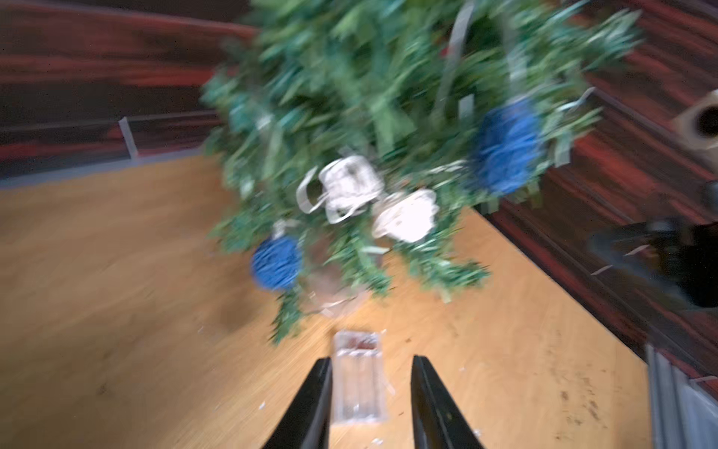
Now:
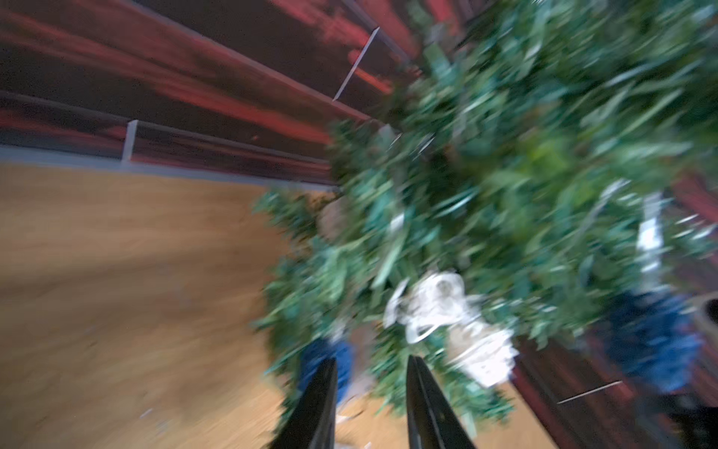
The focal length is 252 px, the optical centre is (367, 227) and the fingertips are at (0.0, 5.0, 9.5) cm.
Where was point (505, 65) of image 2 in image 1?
out of view
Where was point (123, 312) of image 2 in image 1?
[166, 268]
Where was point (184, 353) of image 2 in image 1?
[218, 288]
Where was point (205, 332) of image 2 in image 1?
[230, 271]
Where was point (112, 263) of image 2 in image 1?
[148, 237]
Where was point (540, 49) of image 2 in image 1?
out of view
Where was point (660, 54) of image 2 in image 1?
out of view
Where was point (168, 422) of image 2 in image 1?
[218, 333]
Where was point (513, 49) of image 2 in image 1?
out of view
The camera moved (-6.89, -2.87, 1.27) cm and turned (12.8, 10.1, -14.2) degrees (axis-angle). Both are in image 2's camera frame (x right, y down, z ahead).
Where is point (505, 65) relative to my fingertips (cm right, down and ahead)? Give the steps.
Same point in image 1: out of view, so can't triangulate
Depth by eye: about 11.0 cm
Right of the camera: about 6.0 cm
Down from the camera: about -6.6 cm
From the fingertips = (right, down, depth) - fingertips = (6.0, -6.6, 11.0) - (0.0, 5.0, 9.5) = (6.0, -11.6, 1.5) cm
Would closing now pinch that exact spot? no
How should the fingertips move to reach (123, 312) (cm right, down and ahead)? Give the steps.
Same point in image 1: (166, 268)
Lens distortion: small
Without the rotation = (166, 268) rotated by (-12.8, -10.1, 14.2) degrees = (55, 271)
Disparity in x = 55 - 123 = -68 px
Pixels from centre = 55 - 367 = -312 px
Depth = (focal length * move right - pixels from centre * move ahead) / disparity = (252 * (-6.89) - (-312) * 1.27) / (-68) = (-1736.28 - (-396.24)) / (-68) = -1340.04 / (-68) = 19.7 cm
Right of the camera: about -19.2 cm
Down from the camera: about 6.2 cm
From the fingertips = (right, down, depth) - fingertips = (-19.2, 6.2, 19.7) - (0.0, 5.0, 9.5) = (-19.2, 1.2, 10.2) cm
Would closing now pinch that exact spot? no
